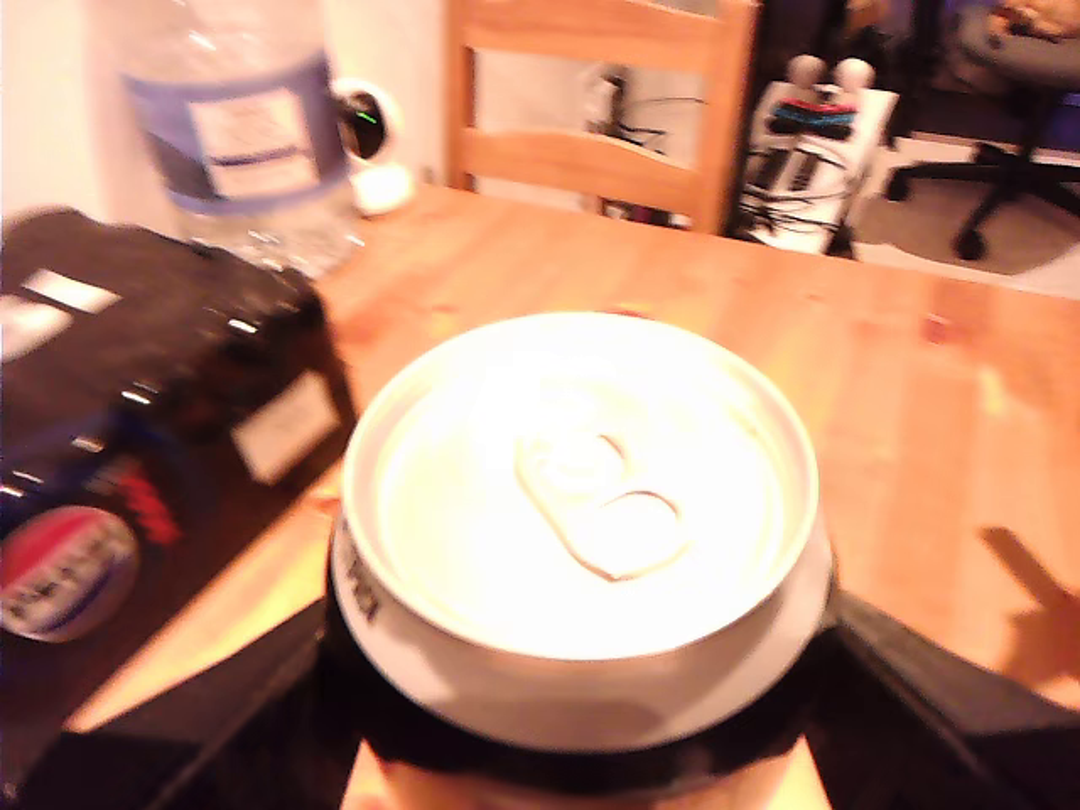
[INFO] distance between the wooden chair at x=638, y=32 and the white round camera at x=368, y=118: 27.2 centimetres
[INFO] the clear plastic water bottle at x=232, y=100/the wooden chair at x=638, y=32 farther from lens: The wooden chair
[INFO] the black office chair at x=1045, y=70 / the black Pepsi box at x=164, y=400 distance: 237.0 centimetres
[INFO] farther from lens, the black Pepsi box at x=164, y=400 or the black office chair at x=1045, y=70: The black office chair
